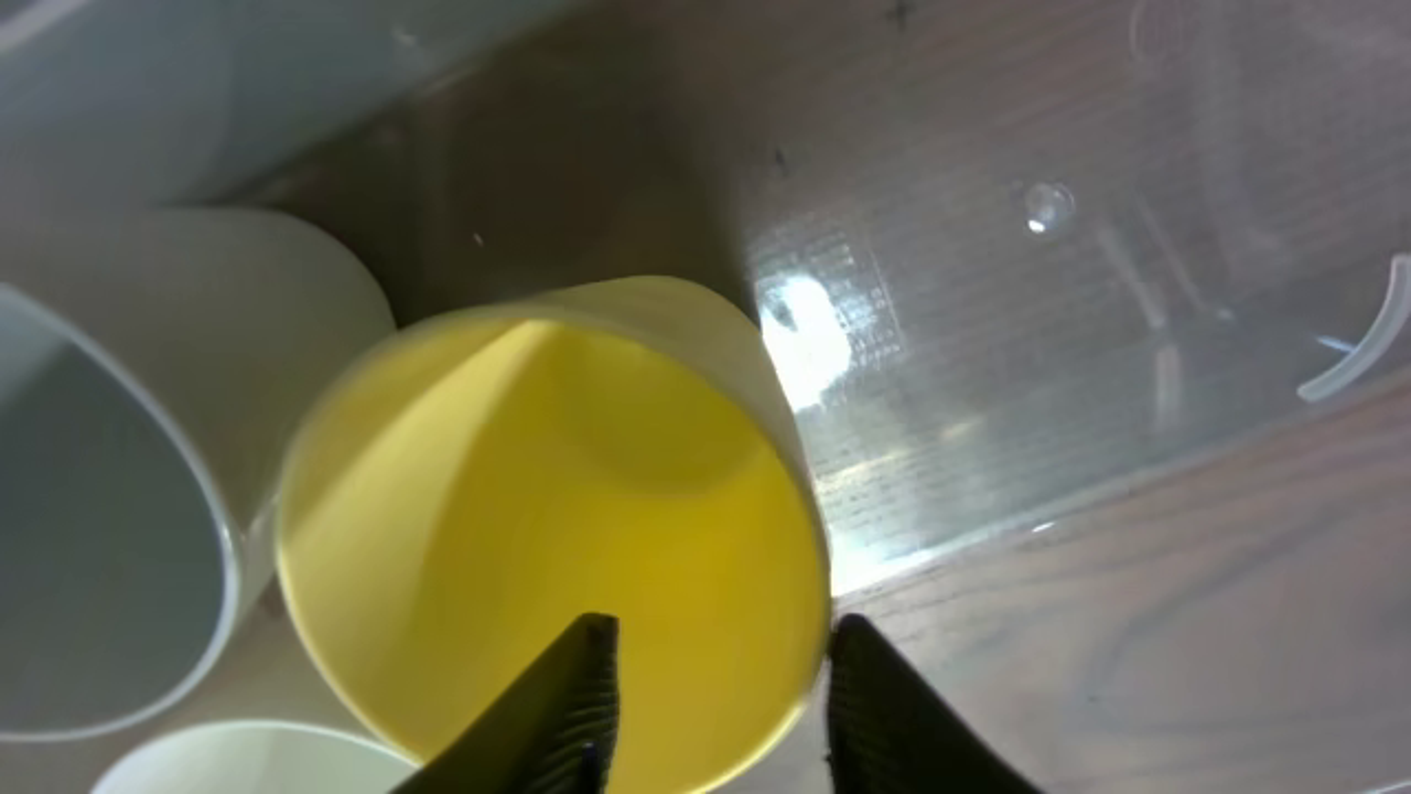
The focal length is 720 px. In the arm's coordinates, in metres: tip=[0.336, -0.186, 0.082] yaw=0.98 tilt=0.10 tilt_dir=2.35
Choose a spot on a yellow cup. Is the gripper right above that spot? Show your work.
Yellow cup: at (569, 526)
Spot straight below the gripper: (705, 416)
Error right in the image ≈ -0.030 m
Error up in the image ≈ -0.018 m
Image right, in the arm's axes = (cos(yaw), sin(yaw)) = (cos(0.98), sin(0.98)) = (0.557, 0.830)
Image up, in the arm's axes = (-sin(yaw), cos(yaw)) = (-0.830, 0.557)
Move = error right × image right + error up × image up = -0.030 × (0.557, 0.830) + (-0.018) × (-0.830, 0.557) = (-0.002, -0.035) m
New position = tip + move = (0.336, -0.186) + (-0.002, -0.035) = (0.334, -0.221) m
Distance to move = √((-0.002)² + (-0.035)²) = 0.035 m
Lined up (within 0.02 m)? 0.035 ≥ 0.02, so no
